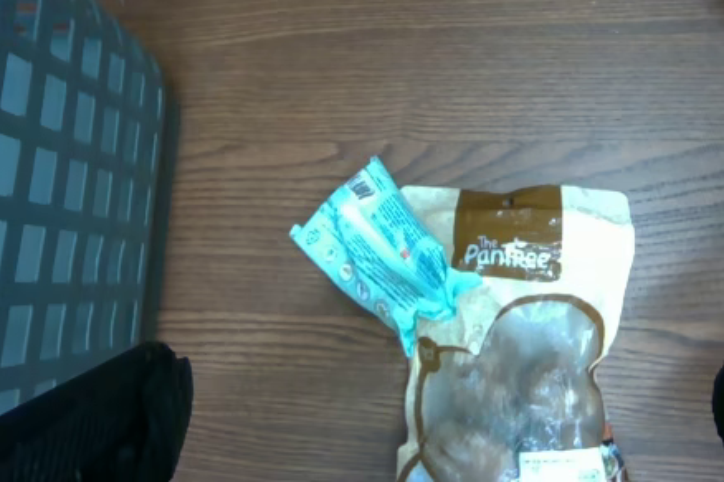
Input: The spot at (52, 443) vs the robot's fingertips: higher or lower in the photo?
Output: Lower.
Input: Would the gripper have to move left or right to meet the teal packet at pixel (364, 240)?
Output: Left.
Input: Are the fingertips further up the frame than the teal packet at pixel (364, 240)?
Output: No.
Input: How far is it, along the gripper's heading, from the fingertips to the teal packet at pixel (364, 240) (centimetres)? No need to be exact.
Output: 22 centimetres.
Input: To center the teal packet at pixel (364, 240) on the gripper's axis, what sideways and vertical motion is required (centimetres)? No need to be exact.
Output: 5 centimetres left / 11 centimetres down.
